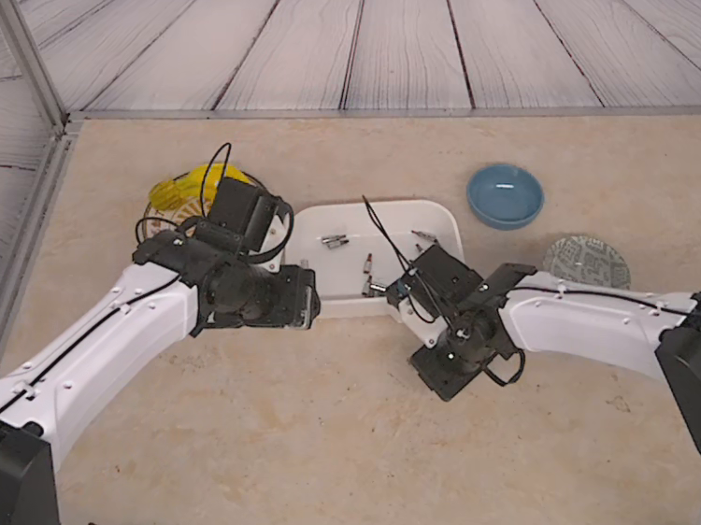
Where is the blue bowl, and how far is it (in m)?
(507, 198), 1.092 m
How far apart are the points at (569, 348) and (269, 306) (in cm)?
30.8
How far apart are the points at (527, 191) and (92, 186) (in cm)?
69.4
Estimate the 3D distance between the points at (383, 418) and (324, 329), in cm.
14.5
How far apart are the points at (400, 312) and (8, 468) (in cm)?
51.7
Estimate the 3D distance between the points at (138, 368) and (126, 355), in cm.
2.7
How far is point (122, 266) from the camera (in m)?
0.586
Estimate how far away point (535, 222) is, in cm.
106.2
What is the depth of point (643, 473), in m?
0.843
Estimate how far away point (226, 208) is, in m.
0.677
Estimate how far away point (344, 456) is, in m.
0.862
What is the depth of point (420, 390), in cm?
91.2
